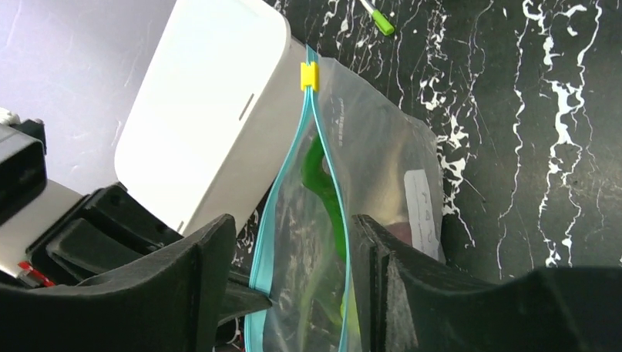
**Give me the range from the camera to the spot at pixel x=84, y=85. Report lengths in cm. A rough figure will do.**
roughly 65 cm

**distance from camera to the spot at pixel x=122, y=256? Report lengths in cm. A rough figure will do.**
roughly 19 cm

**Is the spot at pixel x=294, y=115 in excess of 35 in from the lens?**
no

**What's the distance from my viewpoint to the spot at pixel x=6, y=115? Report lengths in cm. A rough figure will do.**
roughly 17 cm

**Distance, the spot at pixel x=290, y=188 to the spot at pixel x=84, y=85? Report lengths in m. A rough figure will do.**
roughly 0.66 m

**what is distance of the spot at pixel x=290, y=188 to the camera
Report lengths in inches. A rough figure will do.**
roughly 7 in

